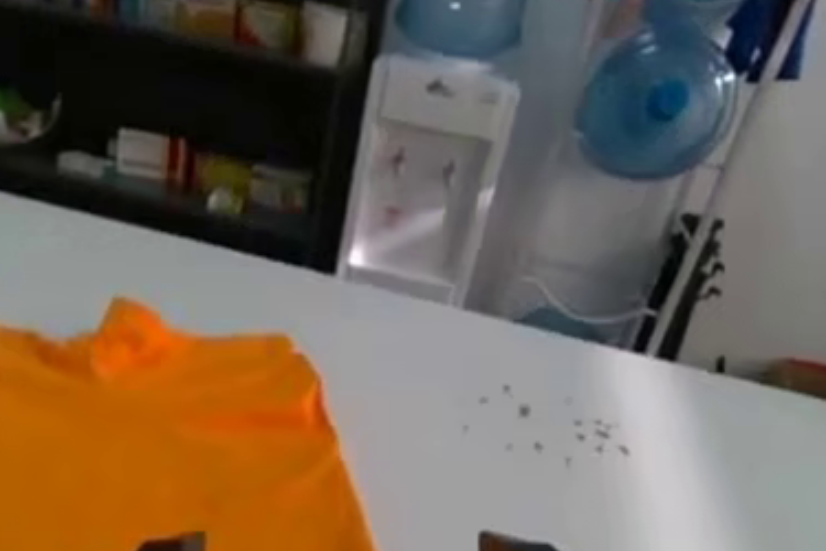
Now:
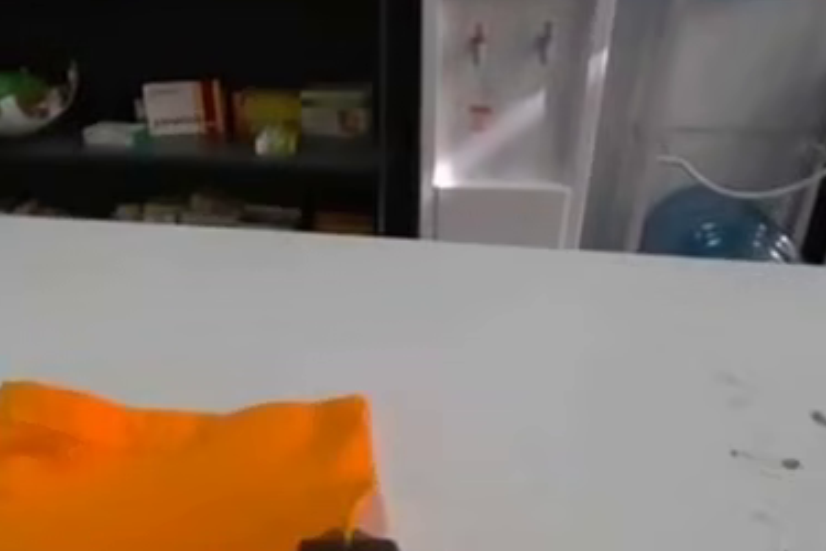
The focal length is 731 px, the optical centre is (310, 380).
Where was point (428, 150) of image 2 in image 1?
[349, 234]
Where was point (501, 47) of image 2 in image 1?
[416, 168]
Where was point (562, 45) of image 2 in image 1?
[461, 177]
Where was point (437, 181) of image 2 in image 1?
[351, 260]
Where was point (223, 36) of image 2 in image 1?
[196, 105]
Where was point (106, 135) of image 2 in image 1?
[80, 163]
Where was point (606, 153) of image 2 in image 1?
[485, 266]
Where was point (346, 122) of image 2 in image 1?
[286, 197]
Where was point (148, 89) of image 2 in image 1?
[123, 132]
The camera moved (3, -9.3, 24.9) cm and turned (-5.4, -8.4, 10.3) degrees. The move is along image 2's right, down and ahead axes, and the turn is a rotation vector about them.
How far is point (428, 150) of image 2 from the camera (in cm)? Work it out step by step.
In image 1: (349, 234)
Lens distortion: small
With the camera's turn undone = (349, 234) rotated by (5.4, 8.4, -10.3) degrees = (425, 143)
Disparity in y = 143 - 150 = -7 px, too small to triangulate
Estimated depth ≈ 130.1 cm
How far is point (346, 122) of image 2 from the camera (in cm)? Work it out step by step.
In image 1: (286, 197)
Lens distortion: small
With the camera's turn undone = (286, 197) rotated by (5.4, 8.4, -10.3) degrees = (354, 119)
Disparity in x = 354 - 346 = 8 px, too small to triangulate
Estimated depth ≈ 154.9 cm
